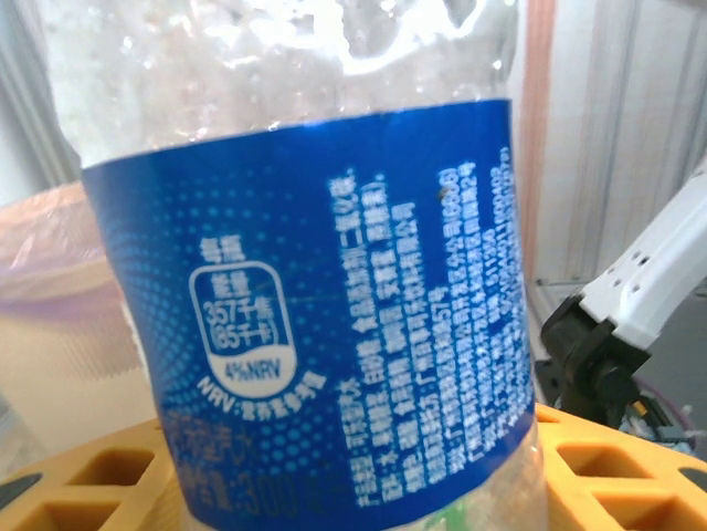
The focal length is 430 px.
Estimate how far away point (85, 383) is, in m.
0.353
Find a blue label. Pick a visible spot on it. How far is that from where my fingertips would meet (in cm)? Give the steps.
Where the fingertips would meet: pixel (352, 420), depth ≈ 9.4 cm
Blue label: pixel (320, 276), depth ≈ 4.7 cm
Forward = object depth − fingertip depth = 4.7 − 9.4 = -4.7 cm
Right of the fingertips ≈ -0.4 cm
Down from the fingertips ≈ -3.3 cm
Total distance = √(forward² + right² + down²) = √((-4.7)² + (-0.4)² + (-3.3)²) = 5.8 cm
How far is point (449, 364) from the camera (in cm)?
5.2
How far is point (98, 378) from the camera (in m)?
0.350
